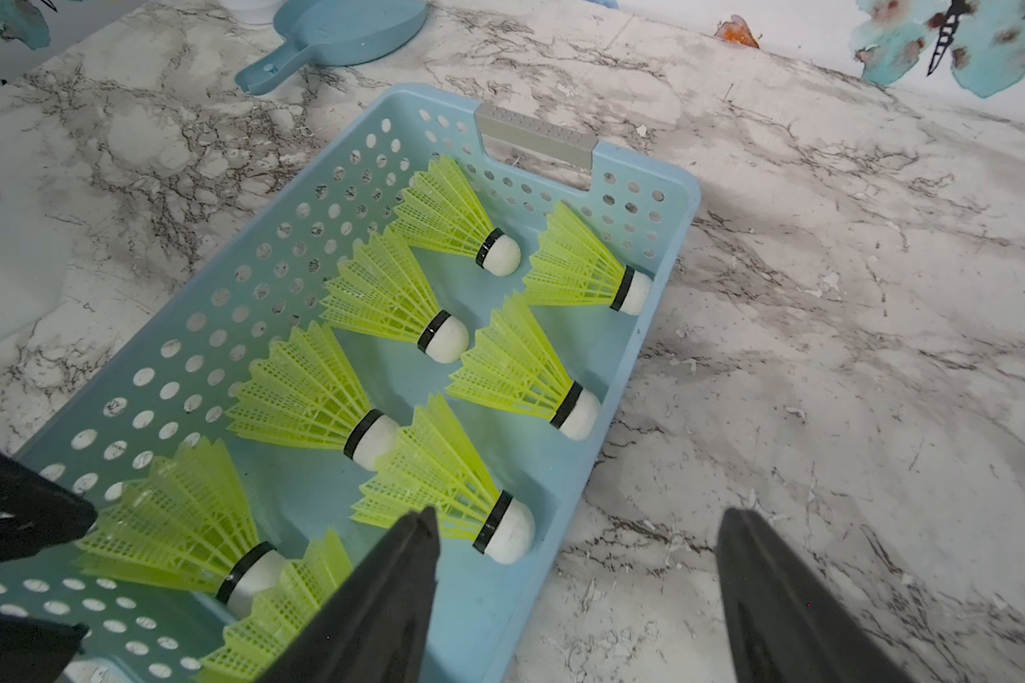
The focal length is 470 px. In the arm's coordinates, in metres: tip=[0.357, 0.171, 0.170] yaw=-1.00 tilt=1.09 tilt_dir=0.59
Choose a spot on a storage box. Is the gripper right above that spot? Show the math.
Storage box: at (632, 199)
Where the gripper would land: (579, 598)
Gap right in the picture ~ 0.034 m
Gap up in the picture ~ 0.177 m
Picture right, in the arm's axes = (cos(yaw), sin(yaw)) = (cos(-1.00), sin(-1.00)) = (0.540, -0.841)
Picture up, in the arm's axes = (-sin(yaw), cos(yaw)) = (0.841, 0.540)
Move = gap right * picture right + gap up * picture up = 0.034 * (0.540, -0.841) + 0.177 * (0.841, 0.540) = (0.167, 0.067) m
Target = tip + move = (0.357, 0.171) + (0.167, 0.067) = (0.524, 0.238) m
Distance to move = sqrt(0.167**2 + 0.067**2) = 0.180 m
Lined up (within 0.02 m)? 0.180 >= 0.02, so no
